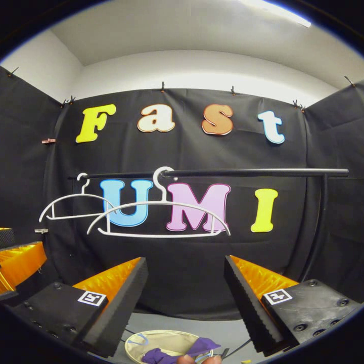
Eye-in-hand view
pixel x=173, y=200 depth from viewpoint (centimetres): 88.6
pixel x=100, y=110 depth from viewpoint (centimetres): 92.8
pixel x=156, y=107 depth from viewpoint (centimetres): 94.9
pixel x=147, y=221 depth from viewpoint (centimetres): 86.3
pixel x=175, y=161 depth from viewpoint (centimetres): 91.6
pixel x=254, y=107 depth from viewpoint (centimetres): 94.4
